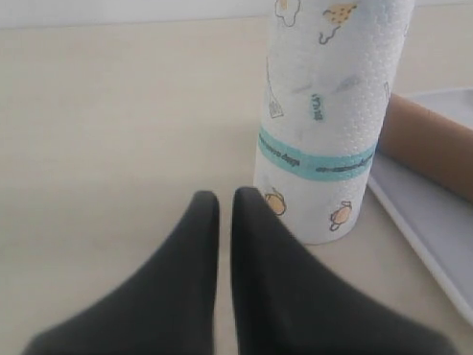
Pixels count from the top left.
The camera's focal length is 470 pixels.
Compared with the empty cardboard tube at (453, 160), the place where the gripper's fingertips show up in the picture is lower.
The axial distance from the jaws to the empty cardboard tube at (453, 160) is 22.7 cm.
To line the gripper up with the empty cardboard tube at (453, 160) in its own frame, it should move 17.2 cm right and 8.5 cm down.
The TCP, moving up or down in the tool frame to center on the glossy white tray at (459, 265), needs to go 13.5 cm down.
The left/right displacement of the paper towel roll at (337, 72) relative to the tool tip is 6.1 cm right.
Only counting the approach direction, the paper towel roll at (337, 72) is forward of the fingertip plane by 15.6 cm.
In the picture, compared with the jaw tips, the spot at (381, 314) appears lower.
